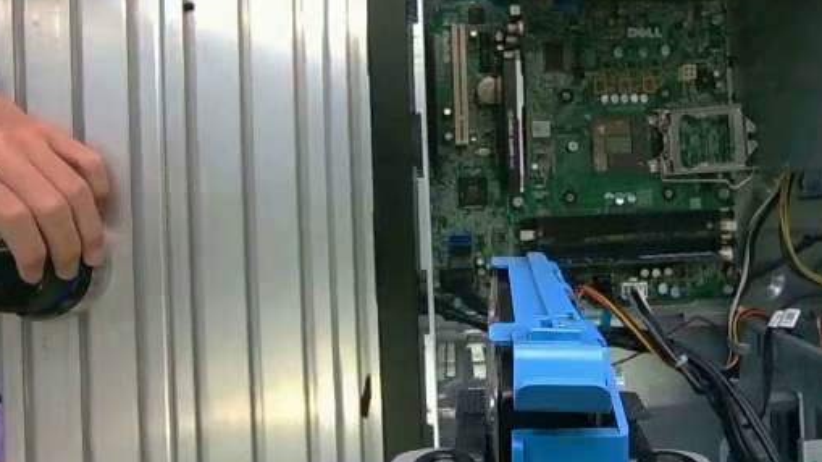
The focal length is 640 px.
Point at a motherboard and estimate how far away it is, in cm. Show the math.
Location: (591, 138)
Edge pixels: (586, 7), (597, 286)
Size in pixels = √((597 − 586)² + (286 − 7)²) = 279 px
True size ≈ 20.6 cm
Distance from the camera = focal length × true size ÷ size in pixels = 640 × 20.6 ÷ 279 = 47.3 cm
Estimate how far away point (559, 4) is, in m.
0.472
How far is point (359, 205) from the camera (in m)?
0.478
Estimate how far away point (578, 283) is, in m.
0.450
